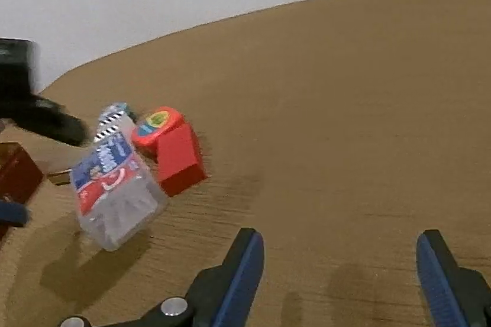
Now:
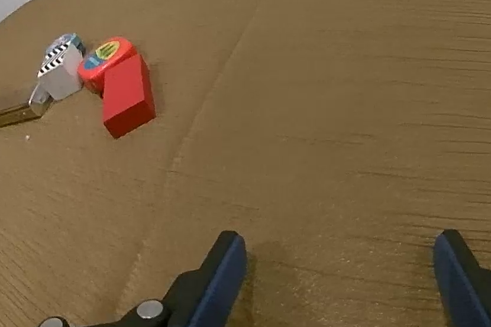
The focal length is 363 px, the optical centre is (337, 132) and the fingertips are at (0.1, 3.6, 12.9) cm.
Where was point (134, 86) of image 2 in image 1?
[186, 150]
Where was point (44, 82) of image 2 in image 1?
[101, 147]
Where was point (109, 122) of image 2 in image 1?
[164, 183]
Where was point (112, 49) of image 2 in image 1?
[163, 119]
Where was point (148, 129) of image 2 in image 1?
[200, 189]
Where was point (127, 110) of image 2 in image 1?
[180, 172]
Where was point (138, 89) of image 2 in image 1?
[189, 153]
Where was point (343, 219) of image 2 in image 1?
[363, 253]
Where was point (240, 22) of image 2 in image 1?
[275, 90]
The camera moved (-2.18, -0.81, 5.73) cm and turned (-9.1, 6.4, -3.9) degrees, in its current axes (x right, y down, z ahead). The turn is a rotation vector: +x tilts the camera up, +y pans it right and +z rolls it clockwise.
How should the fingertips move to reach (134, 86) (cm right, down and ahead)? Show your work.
Same point in image 1: (186, 150)
Lens distortion: too large to triangulate
Depth by eye ≈ 19.3 cm
Right of the camera ≈ -12.2 cm
Down from the camera ≈ -2.8 cm
Offset = (right, down, depth) - fingertips = (-12.2, -2.8, 19.3) - (0.1, 3.6, 12.9) = (-12.3, -6.4, 6.4) cm
Would the fingertips close on that exact spot? no
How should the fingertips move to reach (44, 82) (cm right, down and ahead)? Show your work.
Same point in image 1: (101, 147)
Lens distortion: too large to triangulate
Depth by eye ≈ 21.4 cm
Right of the camera ≈ -23.0 cm
Down from the camera ≈ -3.9 cm
Offset = (right, down, depth) - fingertips = (-23.0, -3.9, 21.4) - (0.1, 3.6, 12.9) = (-23.1, -7.5, 8.5) cm
Would the fingertips close on that exact spot? no
